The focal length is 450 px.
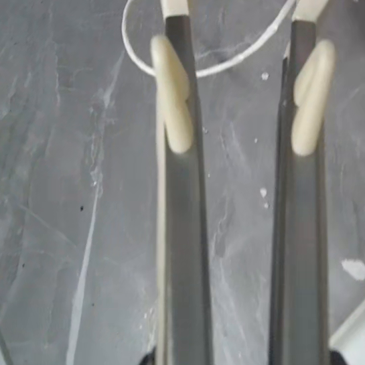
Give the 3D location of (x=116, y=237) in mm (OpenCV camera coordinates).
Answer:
(-38, 30, 294)

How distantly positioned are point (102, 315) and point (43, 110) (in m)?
0.147

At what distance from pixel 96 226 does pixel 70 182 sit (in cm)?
3.7

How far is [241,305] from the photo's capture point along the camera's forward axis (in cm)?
25.3

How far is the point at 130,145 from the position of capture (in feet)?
1.003

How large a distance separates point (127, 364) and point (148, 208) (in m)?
0.082

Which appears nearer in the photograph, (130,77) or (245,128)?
(245,128)

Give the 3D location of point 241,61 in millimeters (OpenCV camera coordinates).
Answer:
(40, -75, 286)

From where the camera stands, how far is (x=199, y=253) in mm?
85

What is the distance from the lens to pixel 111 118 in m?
0.317

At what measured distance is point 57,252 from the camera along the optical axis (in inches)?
12.20

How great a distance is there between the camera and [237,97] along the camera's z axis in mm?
282

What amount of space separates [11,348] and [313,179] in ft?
0.887

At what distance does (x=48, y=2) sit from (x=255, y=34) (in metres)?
0.185

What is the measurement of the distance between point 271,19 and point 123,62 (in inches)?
4.36

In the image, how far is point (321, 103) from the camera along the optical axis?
87mm

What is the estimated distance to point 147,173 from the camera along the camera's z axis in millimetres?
295

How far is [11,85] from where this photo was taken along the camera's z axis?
36.4cm

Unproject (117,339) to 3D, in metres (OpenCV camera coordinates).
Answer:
(-0.034, 0.082, 0.279)
